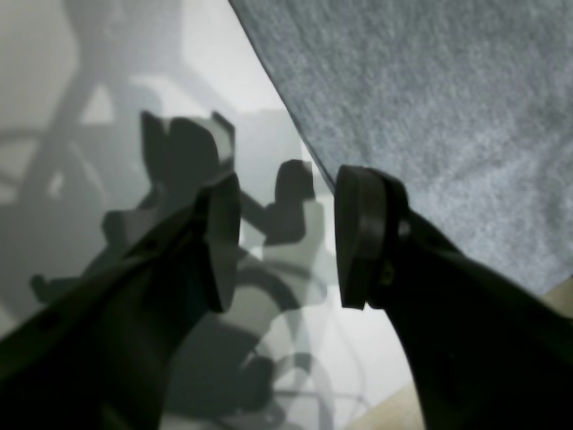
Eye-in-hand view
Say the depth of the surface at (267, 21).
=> About 139 millimetres
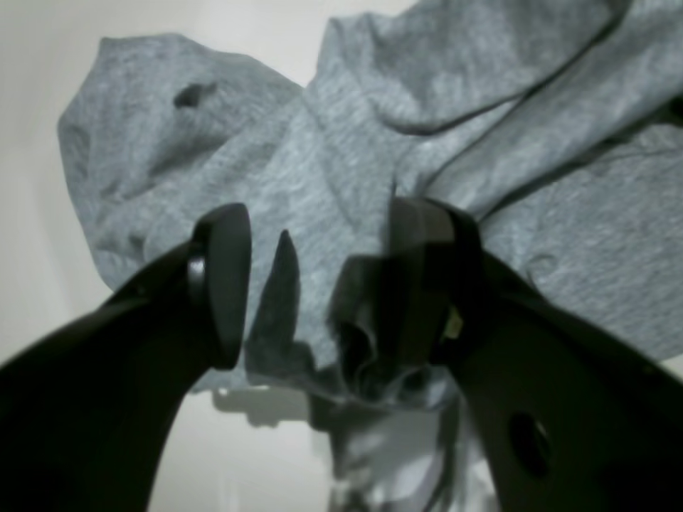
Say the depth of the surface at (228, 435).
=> About 217 millimetres
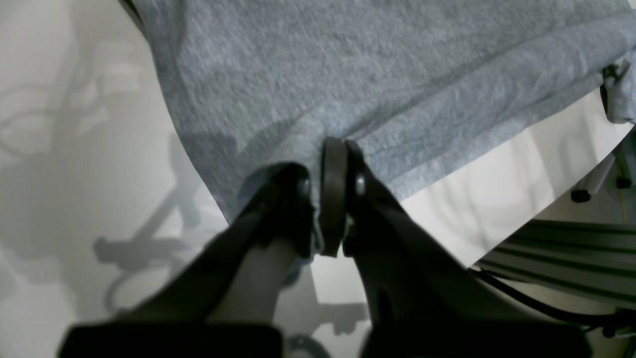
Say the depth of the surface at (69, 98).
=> About 177 millimetres
